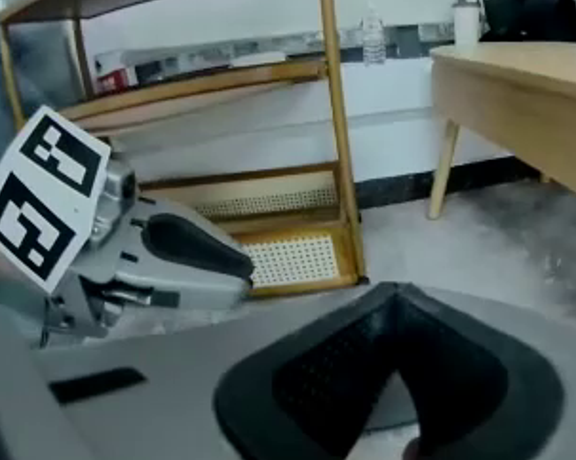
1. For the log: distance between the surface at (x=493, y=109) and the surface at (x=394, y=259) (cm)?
40.8 cm
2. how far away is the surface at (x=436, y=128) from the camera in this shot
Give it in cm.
63.1 cm
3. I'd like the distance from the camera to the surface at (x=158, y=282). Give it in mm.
207 mm
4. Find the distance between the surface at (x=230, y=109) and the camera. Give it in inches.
26.3 in
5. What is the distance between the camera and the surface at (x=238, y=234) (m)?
0.544 m
